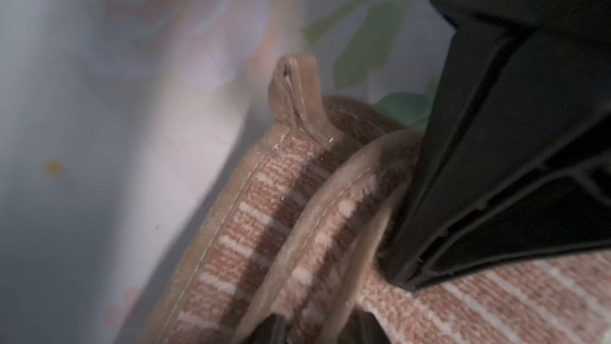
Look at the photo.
(1) Which direction, left or right, aligns the end effector with the dishcloth at x=483, y=315?
Solution: right
(2) What's the camera depth reading for the dishcloth at x=483, y=315? Report lengths in cm.
Solution: 9.2 centimetres
